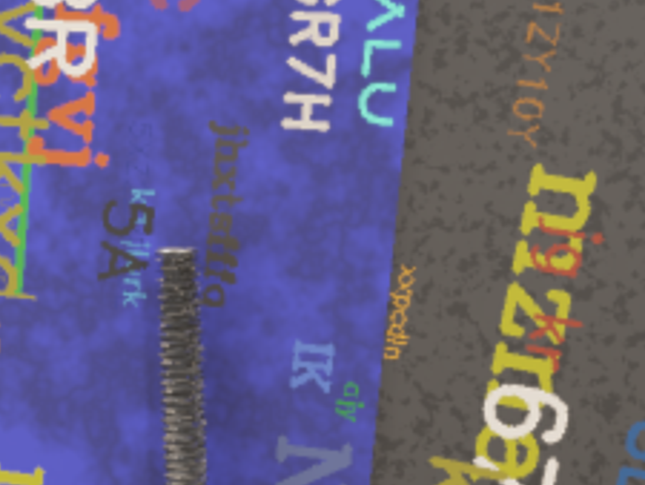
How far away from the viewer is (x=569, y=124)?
0.23 meters

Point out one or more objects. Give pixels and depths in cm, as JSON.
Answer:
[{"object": "bolt", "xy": [184, 414], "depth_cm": 22.4}]

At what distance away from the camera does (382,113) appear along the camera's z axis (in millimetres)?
231

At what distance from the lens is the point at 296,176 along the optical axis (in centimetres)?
23.2

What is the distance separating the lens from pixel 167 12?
23.3cm
